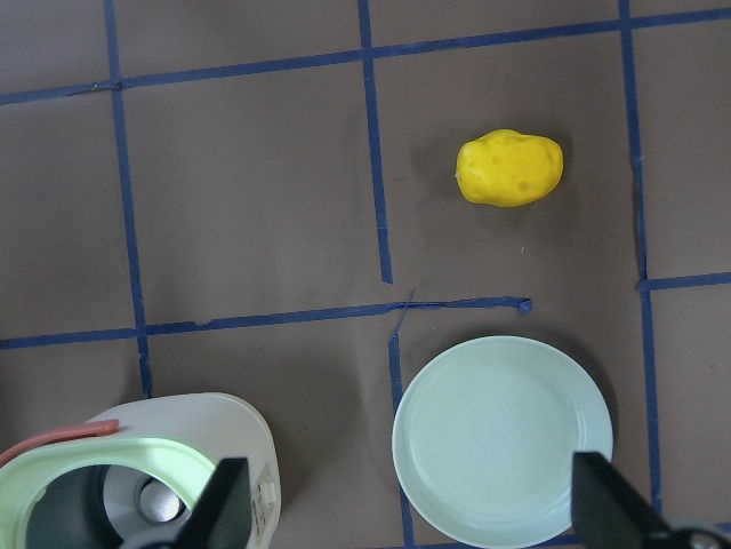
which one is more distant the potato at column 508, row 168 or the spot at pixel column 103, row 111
It's the spot at pixel column 103, row 111.
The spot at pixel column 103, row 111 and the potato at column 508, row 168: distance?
They're about 38.3 centimetres apart.
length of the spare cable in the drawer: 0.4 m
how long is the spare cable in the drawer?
0.4 m
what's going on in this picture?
a gripper camera looks down at a grey-brown surface marked with a grid of blue tape, with a lumpy yellow object and a pale round plate on it.
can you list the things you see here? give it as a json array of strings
["lumpy yellow object", "pale round plate", "blue tape lines", "grey-brown surface", "white and pale green gripper part", "reddish tube", "dark gripper fingers"]
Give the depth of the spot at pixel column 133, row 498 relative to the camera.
It's about 48.3 centimetres away.
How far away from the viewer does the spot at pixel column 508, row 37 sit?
The camera is 48.0 centimetres from the spot at pixel column 508, row 37.
